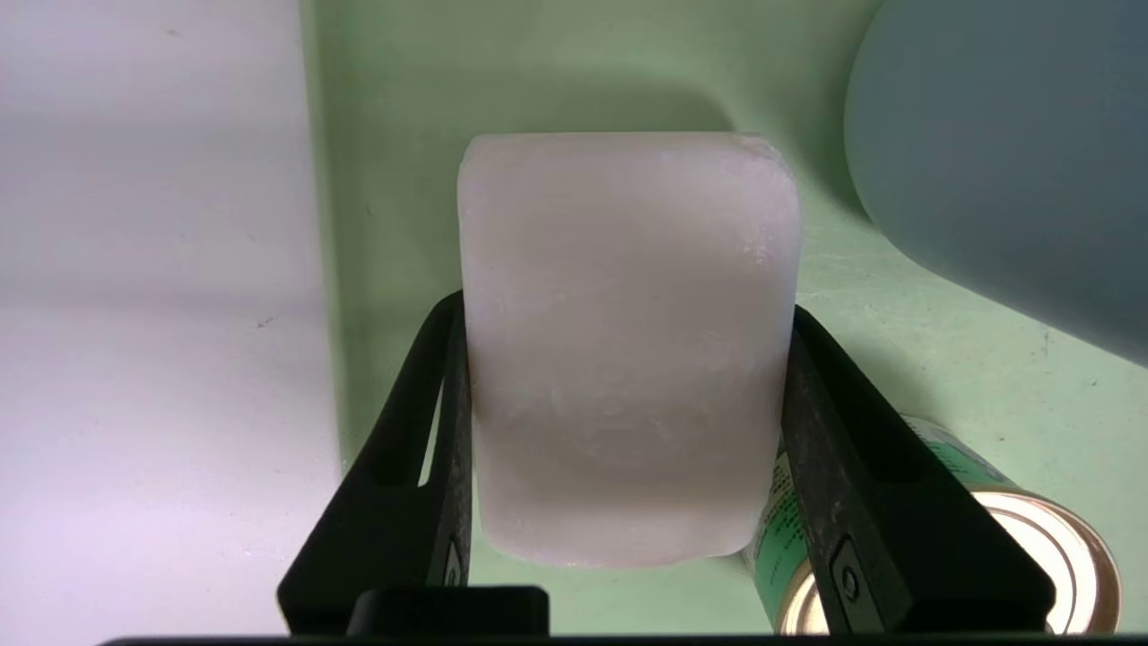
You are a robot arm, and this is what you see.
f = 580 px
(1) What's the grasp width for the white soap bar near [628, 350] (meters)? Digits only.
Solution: 0.061
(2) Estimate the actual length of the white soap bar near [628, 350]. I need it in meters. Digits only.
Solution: 0.086
